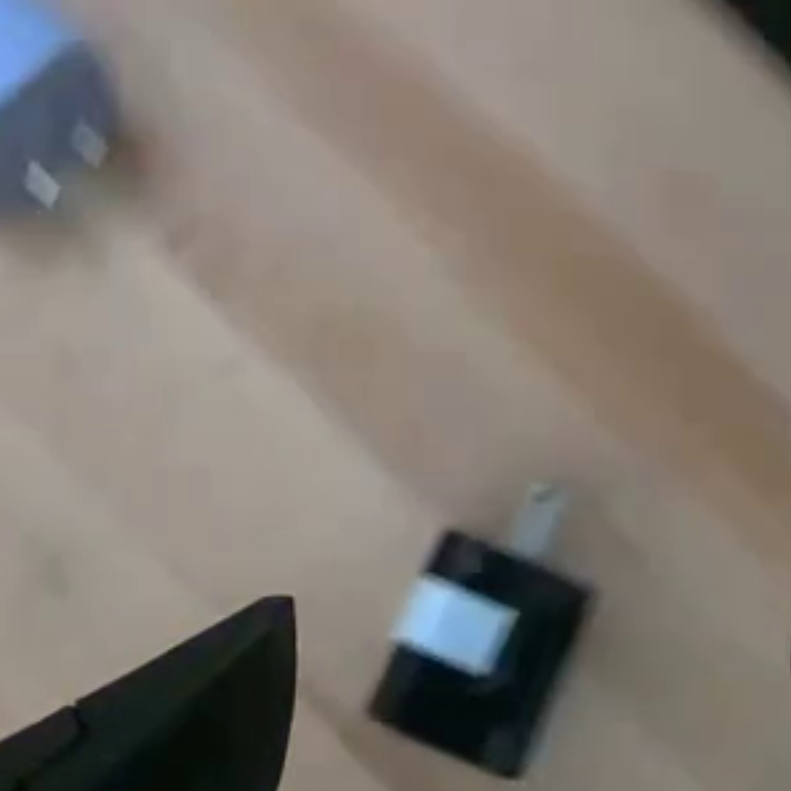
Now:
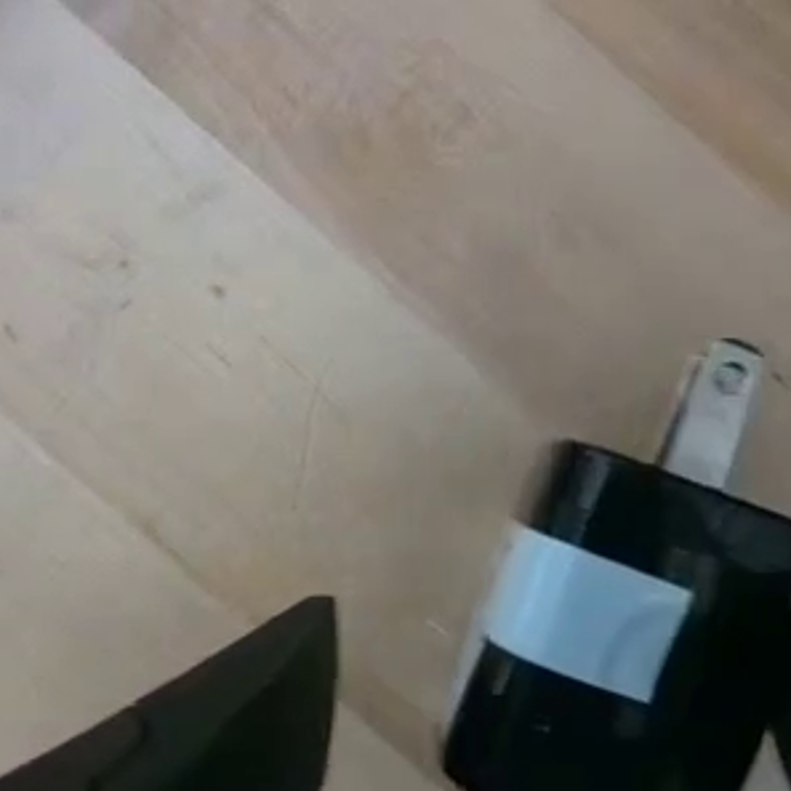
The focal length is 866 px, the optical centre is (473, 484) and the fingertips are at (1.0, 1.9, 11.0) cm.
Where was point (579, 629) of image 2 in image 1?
[450, 632]
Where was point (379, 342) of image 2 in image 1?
[332, 461]
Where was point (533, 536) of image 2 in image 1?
[427, 581]
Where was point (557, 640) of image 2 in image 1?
[437, 638]
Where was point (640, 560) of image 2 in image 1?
[491, 594]
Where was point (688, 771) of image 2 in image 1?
[510, 716]
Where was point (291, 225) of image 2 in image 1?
[282, 386]
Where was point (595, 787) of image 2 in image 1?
[455, 724]
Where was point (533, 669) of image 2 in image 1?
[423, 654]
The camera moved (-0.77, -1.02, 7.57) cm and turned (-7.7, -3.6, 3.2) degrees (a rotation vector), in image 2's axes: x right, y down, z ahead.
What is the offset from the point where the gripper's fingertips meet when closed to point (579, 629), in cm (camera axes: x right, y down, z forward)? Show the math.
Match in image 1: (450, 632)
Lens distortion: small
Without the rotation = (450, 632) rotated by (7.7, 3.6, -3.2) degrees = (509, 514)
Shift in y = 514 - 629 = -115 px
Pixels from centre = 514 - 484 = 30 px
Depth = (focal length · move down - pixels from centre · move ahead) / shift = (866 · (-1.02) - 30 · 7.57) / (-115) = (-883.32 - 227.1) / (-115) = -1110.42 / (-115) = 9.7 cm
Right of the camera = (x - centre x) · depth / focal length = (579 - 473) · 9.7 / 866 = 1.2 cm
Down from the camera = (y - centre y) · depth / focal length = (629 - 484) · 9.7 / 866 = 1.6 cm
Offset = (right, down, depth) - fingertips = (1.2, 1.6, 9.7) - (1.0, 1.9, 11.0) = (0.2, -0.3, -1.3) cm
Between the fingers? yes
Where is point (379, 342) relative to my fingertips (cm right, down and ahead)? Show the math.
Match in image 1: (332, 461)
Lens distortion: small
Without the rotation = (332, 461) rotated by (7.7, 3.6, -3.2) degrees = (382, 351)
Shift in y = 351 - 342 = 9 px, too small to triangulate
Depth ≈ 12.3 cm
Right of the camera = (x - centre x) · depth / focal length = (379 - 473) · 12.3 / 866 = -1.3 cm
Down from the camera = (y - centre y) · depth / focal length = (342 - 484) · 12.3 / 866 = -2.0 cm
Offset = (right, down, depth) - fingertips = (-1.3, -2.0, 12.3) - (1.0, 1.9, 11.0) = (-2.3, -3.9, 1.3) cm
Between the fingers? no
